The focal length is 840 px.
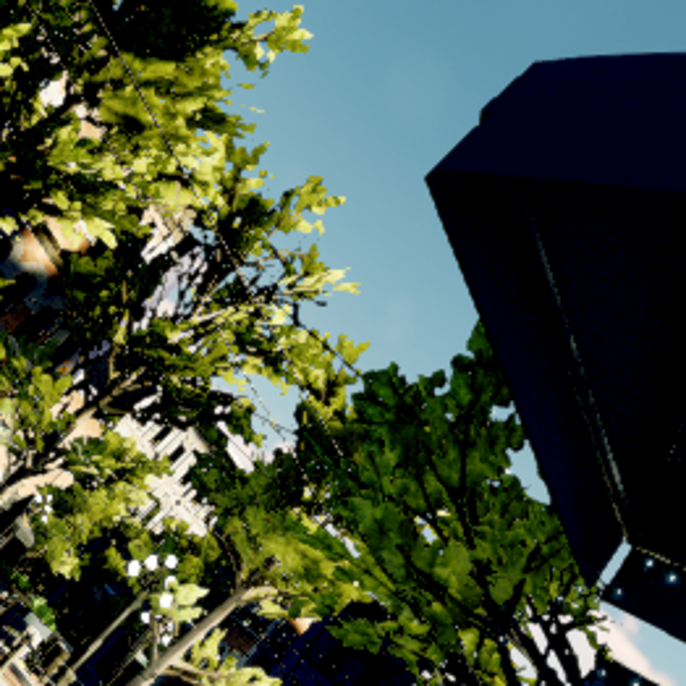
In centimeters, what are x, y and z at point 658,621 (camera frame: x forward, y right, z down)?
(330, 108, 95)

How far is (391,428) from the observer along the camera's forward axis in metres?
4.09

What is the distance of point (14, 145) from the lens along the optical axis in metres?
12.7

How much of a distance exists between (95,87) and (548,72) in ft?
38.4

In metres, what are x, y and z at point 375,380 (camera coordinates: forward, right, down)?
(4.12, 0.13, 0.16)

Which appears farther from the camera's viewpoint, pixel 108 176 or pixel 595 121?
pixel 108 176

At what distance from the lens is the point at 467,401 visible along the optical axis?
4.04m

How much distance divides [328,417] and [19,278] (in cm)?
740

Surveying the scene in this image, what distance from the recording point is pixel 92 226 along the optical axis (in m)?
14.5

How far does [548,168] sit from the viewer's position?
2057 mm

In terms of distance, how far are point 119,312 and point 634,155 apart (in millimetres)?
16385

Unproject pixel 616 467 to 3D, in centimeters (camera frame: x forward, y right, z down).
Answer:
(339, 99, 43)

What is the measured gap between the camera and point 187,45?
12.2m

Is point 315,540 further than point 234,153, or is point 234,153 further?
point 234,153

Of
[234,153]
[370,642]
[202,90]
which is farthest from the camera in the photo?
[234,153]

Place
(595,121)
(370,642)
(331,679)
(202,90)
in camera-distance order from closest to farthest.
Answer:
(595,121) → (370,642) → (202,90) → (331,679)

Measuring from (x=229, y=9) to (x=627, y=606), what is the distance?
11.3m

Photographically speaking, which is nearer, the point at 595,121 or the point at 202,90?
the point at 595,121

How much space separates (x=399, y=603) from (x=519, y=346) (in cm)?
265

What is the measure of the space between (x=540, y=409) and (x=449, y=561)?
133cm

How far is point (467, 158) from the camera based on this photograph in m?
2.23

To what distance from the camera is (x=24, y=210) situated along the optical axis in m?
13.3

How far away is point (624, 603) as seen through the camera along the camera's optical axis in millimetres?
3385
